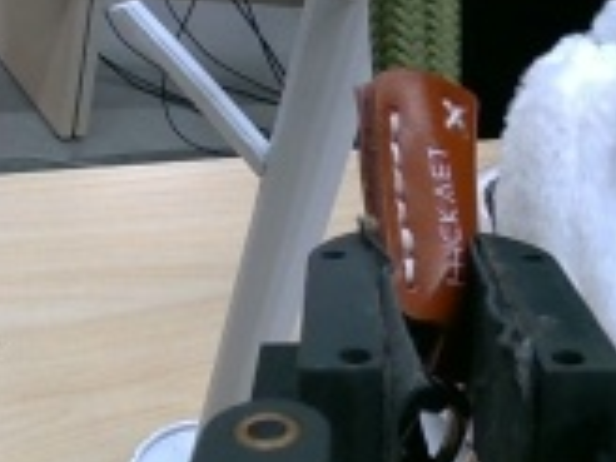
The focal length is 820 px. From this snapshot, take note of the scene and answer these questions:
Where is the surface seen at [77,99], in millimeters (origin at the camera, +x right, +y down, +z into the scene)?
(-443, -253, 1609)

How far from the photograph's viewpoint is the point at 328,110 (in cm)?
19.3

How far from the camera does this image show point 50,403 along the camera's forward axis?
0.970ft

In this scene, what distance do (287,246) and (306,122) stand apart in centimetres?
3.4

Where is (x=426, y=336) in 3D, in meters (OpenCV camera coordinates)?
(0.014, 0.012, 0.095)

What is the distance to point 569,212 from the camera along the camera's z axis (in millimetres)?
226

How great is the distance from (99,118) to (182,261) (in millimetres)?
1451

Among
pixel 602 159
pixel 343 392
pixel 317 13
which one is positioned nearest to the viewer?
pixel 343 392

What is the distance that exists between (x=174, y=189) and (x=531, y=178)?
9.75 inches

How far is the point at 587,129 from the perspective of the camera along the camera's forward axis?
233 mm

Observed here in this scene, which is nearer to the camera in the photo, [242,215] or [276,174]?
[276,174]

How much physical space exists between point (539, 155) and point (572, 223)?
0.022 meters

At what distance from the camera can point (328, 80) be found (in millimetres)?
188

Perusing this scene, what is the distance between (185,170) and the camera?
0.458 m

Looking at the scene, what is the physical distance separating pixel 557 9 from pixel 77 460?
1098 mm

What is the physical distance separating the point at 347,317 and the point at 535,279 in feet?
0.076

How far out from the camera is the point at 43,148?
1639 millimetres

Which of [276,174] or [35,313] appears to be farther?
[35,313]

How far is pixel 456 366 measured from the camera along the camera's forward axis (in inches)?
3.74

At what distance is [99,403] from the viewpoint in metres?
0.302

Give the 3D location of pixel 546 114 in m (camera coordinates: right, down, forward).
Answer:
(0.070, -0.034, 0.236)

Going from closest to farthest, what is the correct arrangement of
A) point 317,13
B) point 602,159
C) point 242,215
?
1. point 317,13
2. point 602,159
3. point 242,215

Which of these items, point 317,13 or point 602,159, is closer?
point 317,13
